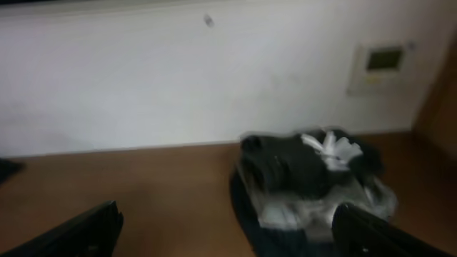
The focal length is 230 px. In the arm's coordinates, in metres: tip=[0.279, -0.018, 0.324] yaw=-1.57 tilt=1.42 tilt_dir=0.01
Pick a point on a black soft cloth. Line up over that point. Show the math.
Black soft cloth: pixel (273, 243)
Going straight down, the gripper lands: below the image
Gap right in the image ≈ 0.060 m
Gap up in the image ≈ 0.168 m
Image right, in the arm's axes = (cos(yaw), sin(yaw)) = (cos(-1.57), sin(-1.57)) = (0.001, -1.000)
Image up, in the arm's axes = (-sin(yaw), cos(yaw)) = (1.000, 0.001)
Move = gap right * image right + gap up * image up = 0.060 * (0.001, -1.000) + 0.168 * (1.000, 0.001) = (0.168, -0.060) m
Goal = tip + move = (0.279, -0.018) + (0.168, -0.060) = (0.447, -0.078) m
Length of the move = sqrt(0.168^2 + (-0.060)^2) = 0.178 m
Lined up already (within 0.02 m)? 0.178 >= 0.02, so no
